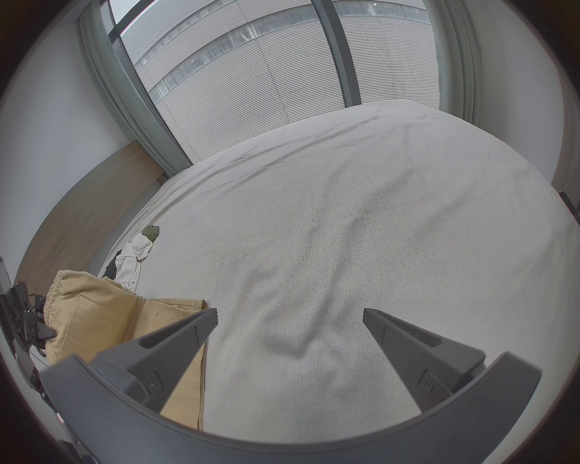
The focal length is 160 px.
Give an estimate of the distance between the point at (317, 285) and the point at (342, 343). Use centimetres. Leave out the unit.
Answer:
6.6
Tell me whether the point at (194, 303) is closer to the camera than the point at (169, 275).
Answer:
Yes.
Guess how far the point at (415, 257) is from the lens. Use centimetres. Leave out the unit.
Answer:
14.6
How far apart are the point at (327, 213) and the point at (415, 257) in real space, point to point? Use centimetres. Leave out the unit.
Answer:
13.8
What's the camera's distance to the point at (342, 343)? Use centimetres. Leave out the unit.
Answer:
12.3
